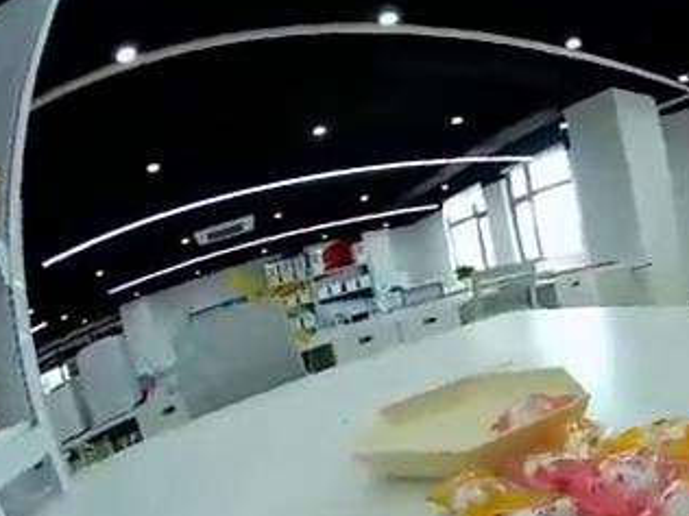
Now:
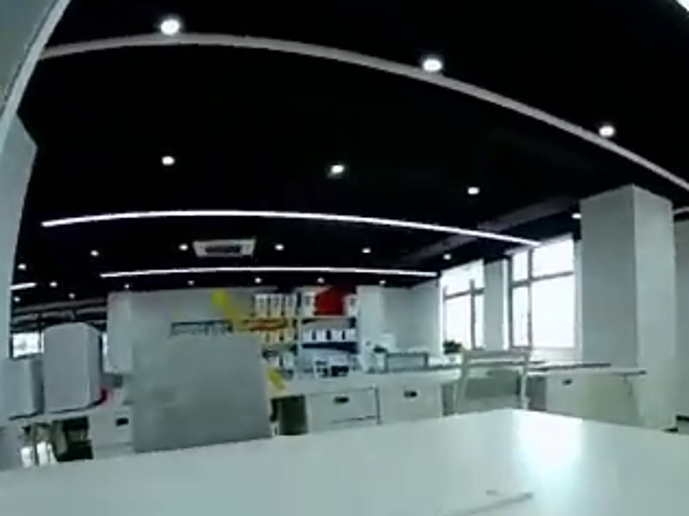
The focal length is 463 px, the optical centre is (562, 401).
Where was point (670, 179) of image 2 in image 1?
[648, 77]
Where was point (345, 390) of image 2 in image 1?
[368, 330]
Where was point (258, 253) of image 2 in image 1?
[259, 226]
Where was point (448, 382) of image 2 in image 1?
[463, 303]
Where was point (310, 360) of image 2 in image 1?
[329, 314]
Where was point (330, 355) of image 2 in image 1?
[348, 306]
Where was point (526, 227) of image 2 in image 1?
[517, 144]
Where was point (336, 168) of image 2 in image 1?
[318, 130]
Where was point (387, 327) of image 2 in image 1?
[398, 266]
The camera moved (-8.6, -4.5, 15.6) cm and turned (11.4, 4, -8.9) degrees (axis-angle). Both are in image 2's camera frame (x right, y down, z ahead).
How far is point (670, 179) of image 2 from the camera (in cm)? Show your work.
Same point in image 1: (648, 77)
Lens distortion: too large to triangulate
Depth by eye ≈ 399.4 cm
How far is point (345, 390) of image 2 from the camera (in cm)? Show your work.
Same point in image 1: (368, 330)
Lens distortion: too large to triangulate
Depth by eye ≈ 215.0 cm
